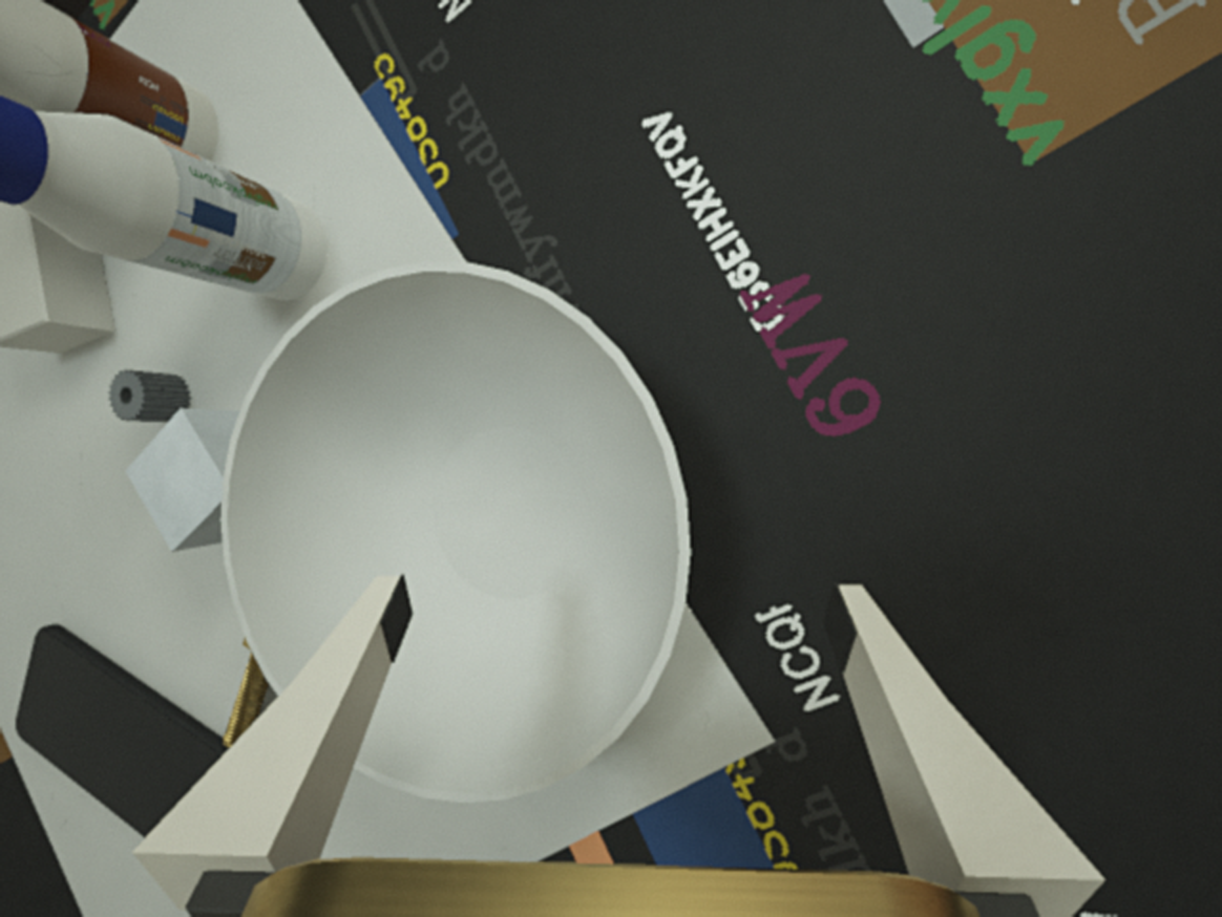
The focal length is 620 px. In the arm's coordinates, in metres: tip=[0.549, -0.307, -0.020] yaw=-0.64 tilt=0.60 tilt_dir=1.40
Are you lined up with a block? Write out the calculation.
Block: pixel (186, 476)
Going straight down, the gripper lands at: (659, 563)
Gap right in the image ≈ -0.198 m
Gap up in the image ≈ 0.022 m
Image right, in the arm's axes = (cos(yaw), sin(yaw)) = (cos(-0.64), sin(-0.64)) = (0.802, -0.597)
Image up, in the arm's axes = (-sin(yaw), cos(yaw)) = (0.597, 0.802)
Move = gap right × image right + gap up × image up = -0.198 × (0.802, -0.597) + 0.022 × (0.597, 0.802) = (-0.146, 0.136) m
Target = tip + move = (0.549, -0.307) + (-0.146, 0.136) = (0.403, -0.171) m
Length of the move = √((-0.146)² + 0.136²) = 0.200 m
Lined up (within 0.02 m)? 0.200 ≥ 0.02, so no
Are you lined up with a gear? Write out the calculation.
Gear: pixel (147, 396)
Going straight down, the gripper lands at: (659, 563)
Gap right in the image ≈ -0.250 m
Gap up in the image ≈ 0.057 m
Image right, in the arm's axes = (cos(yaw), sin(yaw)) = (cos(-0.64), sin(-0.64)) = (0.802, -0.597)
Image up, in the arm's axes = (-sin(yaw), cos(yaw)) = (0.597, 0.802)
Move = gap right × image right + gap up × image up = -0.250 × (0.802, -0.597) + 0.057 × (0.597, 0.802) = (-0.166, 0.195) m
Target = tip + move = (0.549, -0.307) + (-0.166, 0.195) = (0.383, -0.112) m
Length of the move = √((-0.166)² + 0.195²) = 0.256 m
Lined up (within 0.02 m)? 0.256 ≥ 0.02, so no
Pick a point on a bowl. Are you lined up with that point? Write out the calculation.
Bowl: pixel (478, 514)
Going straight down, the gripper lands at: (659, 563)
Gap right in the image ≈ -0.085 m
Gap up in the image ≈ 0.008 m
Image right, in the arm's axes = (cos(yaw), sin(yaw)) = (cos(-0.64), sin(-0.64)) = (0.802, -0.597)
Image up, in the arm's axes = (-sin(yaw), cos(yaw)) = (0.597, 0.802)
Move = gap right × image right + gap up × image up = -0.085 × (0.802, -0.597) + 0.008 × (0.597, 0.802) = (-0.063, 0.057) m
Target = tip + move = (0.549, -0.307) + (-0.063, 0.057) = (0.486, -0.250) m
Length of the move = √((-0.063)² + 0.057²) = 0.085 m
Lined up (within 0.02 m)? 0.085 ≥ 0.02, so no
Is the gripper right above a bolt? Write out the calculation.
Bolt: pixel (247, 700)
Going straight down, the gripper lands at: (659, 563)
Gap right in the image ≈ -0.199 m
Gap up in the image ≈ -0.083 m
Image right, in the arm's axes = (cos(yaw), sin(yaw)) = (cos(-0.64), sin(-0.64)) = (0.802, -0.597)
Image up, in the arm's axes = (-sin(yaw), cos(yaw)) = (0.597, 0.802)
Move = gap right × image right + gap up × image up = -0.199 × (0.802, -0.597) + (-0.083) × (0.597, 0.802) = (-0.209, 0.052) m
Target = tip + move = (0.549, -0.307) + (-0.209, 0.052) = (0.340, -0.255) m
Length of the move = √((-0.209)² + 0.052²) = 0.215 m
Lined up (within 0.02 m)? 0.215 ≥ 0.02, so no
